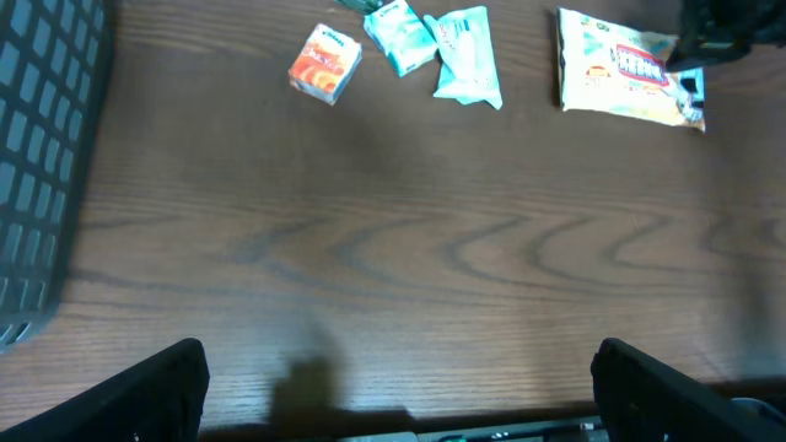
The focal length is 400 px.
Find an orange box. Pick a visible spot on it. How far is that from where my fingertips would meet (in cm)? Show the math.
Where the fingertips would meet: pixel (391, 363), depth ≈ 9.5 cm
Orange box: pixel (328, 59), depth ≈ 41.8 cm
Ahead = object depth - fingertip depth = 41.8 - 9.5 = 32.3 cm
Right of the fingertips ≈ -6.9 cm
Down from the fingertips ≈ -20.5 cm
Total distance = √(ahead² + right² + down²) = √(32.3² + (-6.9)² + (-20.5)²) = 38.9 cm
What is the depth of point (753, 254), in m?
0.50
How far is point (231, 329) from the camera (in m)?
0.37
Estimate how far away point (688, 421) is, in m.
0.06
